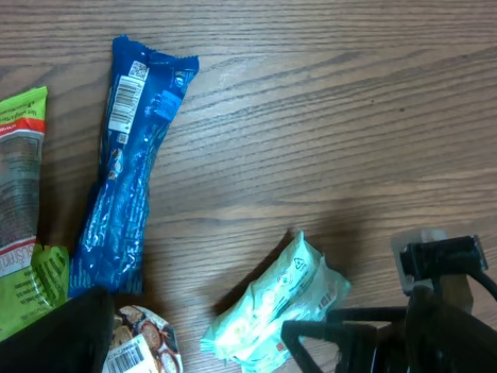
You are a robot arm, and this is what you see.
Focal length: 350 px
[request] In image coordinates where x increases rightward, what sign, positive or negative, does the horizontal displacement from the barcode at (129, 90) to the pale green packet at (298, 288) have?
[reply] positive
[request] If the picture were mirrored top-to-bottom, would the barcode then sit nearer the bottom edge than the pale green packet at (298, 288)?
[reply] yes
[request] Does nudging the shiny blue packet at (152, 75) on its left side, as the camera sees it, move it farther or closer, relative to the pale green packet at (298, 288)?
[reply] closer
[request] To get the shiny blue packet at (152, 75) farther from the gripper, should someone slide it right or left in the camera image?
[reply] left
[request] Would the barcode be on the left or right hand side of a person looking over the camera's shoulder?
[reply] left
